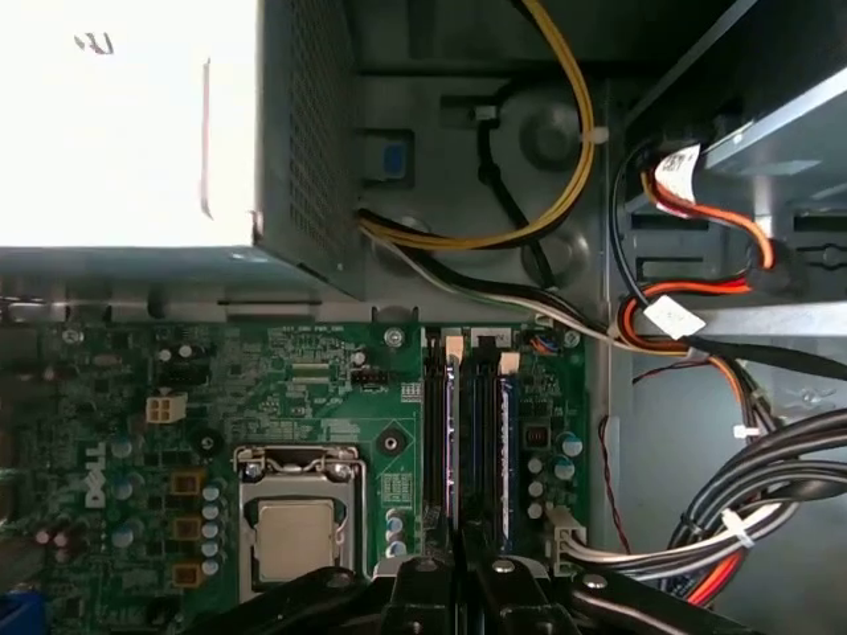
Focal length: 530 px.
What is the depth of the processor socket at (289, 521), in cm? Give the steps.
Real size ≈ 5.0 cm
Edge pixels: (240, 524), (365, 517)
Apparent size = √((365 − 240)² + (524 − 517)²) = 125 px
Depth = focal length × real size ÷ apparent size = 530 × 5.0 ÷ 125 = 21.2 cm
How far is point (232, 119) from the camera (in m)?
0.07
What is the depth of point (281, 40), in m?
0.09
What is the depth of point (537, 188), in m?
0.23
